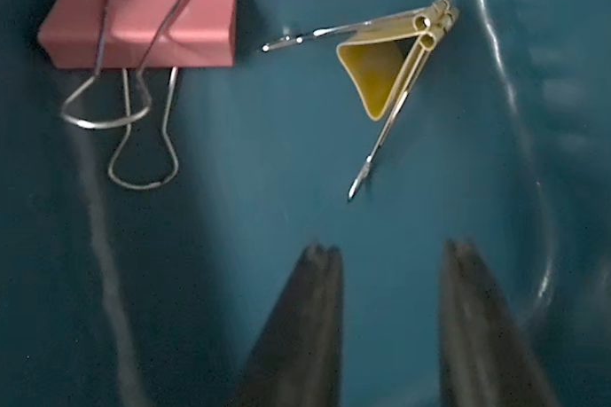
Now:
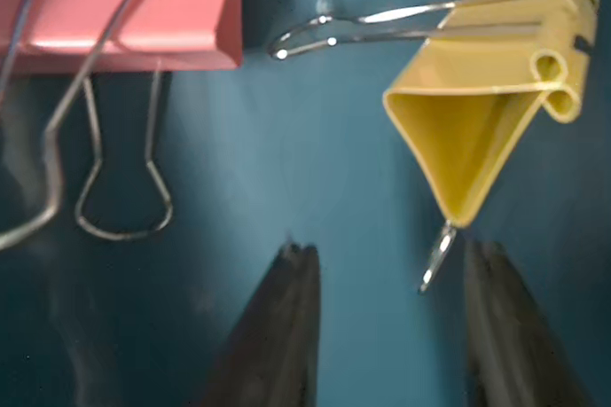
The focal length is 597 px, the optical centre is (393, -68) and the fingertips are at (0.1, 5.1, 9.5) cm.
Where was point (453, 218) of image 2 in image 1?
[376, 117]
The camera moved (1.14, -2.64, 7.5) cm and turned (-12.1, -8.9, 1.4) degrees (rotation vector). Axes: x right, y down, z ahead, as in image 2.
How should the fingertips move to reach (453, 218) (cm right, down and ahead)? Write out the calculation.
Match in image 1: (376, 117)
Lens distortion: small
Without the rotation = (376, 117) rotated by (12.1, 8.9, -1.4) degrees = (471, -15)
Shift in y = -15 − 218 = -233 px
Pixels from centre = -15 − (-68) = 53 px
Depth = (focal length × move down − pixels from centre × move ahead) ÷ shift = (597 × (-2.64) − 53 × 7.5) ÷ (-233) = (-1576.08 − 397.5) ÷ (-233) = -1973.58 ÷ (-233) = 8.5 cm
Right of the camera ≈ 0.9 cm
Down from the camera ≈ 3.8 cm
From the fingertips = (right, down, depth) − fingertips = (0.9, 3.8, 8.5) − (0.1, 5.1, 9.5) = (0.8, -1.3, -1.0) cm
Is that point where the fingertips would close? maybe
